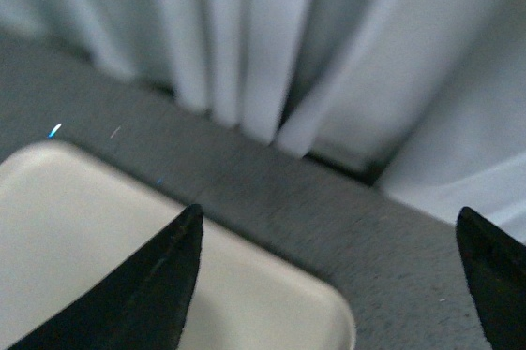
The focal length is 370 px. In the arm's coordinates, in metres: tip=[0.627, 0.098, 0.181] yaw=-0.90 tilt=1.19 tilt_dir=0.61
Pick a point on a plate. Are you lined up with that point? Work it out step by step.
Plate: at (281, 308)
Going straight down, the gripper lands at: (263, 340)
Offset right in the image ≈ 0.012 m
Offset up in the image ≈ 0.021 m
Image right, in the arm's axes = (cos(yaw), sin(yaw)) = (cos(-0.90), sin(-0.90)) = (0.622, -0.783)
Image up, in the arm's axes = (-sin(yaw), cos(yaw)) = (0.783, 0.622)
Move = offset right × image right + offset up × image up = 0.012 × (0.622, -0.783) + 0.021 × (0.783, 0.622) = (0.024, 0.004) m
New position = tip + move = (0.627, 0.098) + (0.024, 0.004) = (0.651, 0.102) m
Distance to move = √(0.024² + 0.004²) = 0.024 m
Lined up (within 0.02 m)? 0.024 ≥ 0.02, so no
